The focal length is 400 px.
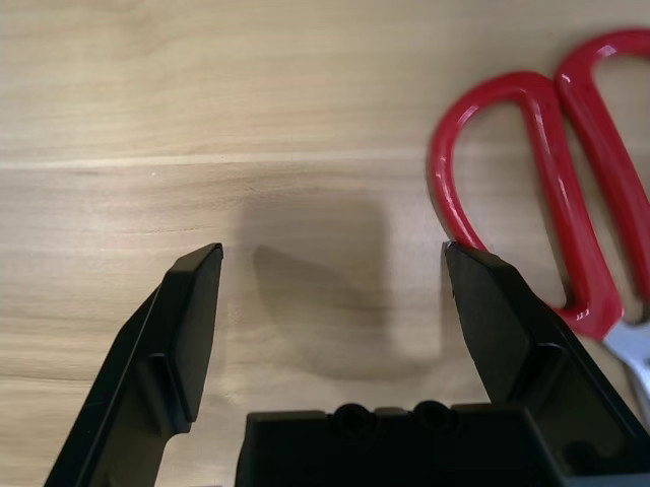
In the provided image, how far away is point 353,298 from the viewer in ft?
0.478

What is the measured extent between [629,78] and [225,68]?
14.0 cm

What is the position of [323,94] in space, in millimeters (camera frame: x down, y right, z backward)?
(-55, 0, -145)

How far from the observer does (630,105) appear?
13.3 centimetres

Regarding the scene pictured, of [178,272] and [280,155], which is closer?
[178,272]

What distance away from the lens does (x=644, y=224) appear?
0.411 feet

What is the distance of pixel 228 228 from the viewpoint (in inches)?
5.96

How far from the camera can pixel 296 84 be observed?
0.147 meters

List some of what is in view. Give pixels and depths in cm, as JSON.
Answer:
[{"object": "red-handled scissors", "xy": [569, 194], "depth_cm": 13.0}]

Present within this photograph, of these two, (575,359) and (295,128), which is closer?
(575,359)

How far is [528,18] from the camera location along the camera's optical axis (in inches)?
5.27

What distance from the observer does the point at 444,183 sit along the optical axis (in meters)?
0.137

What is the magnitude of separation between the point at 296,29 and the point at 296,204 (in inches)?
2.50

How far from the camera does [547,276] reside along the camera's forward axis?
137 mm

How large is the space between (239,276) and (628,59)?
0.154 meters

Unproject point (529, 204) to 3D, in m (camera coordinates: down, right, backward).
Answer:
(-0.014, 0.072, -0.138)

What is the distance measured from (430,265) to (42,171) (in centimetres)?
15.7
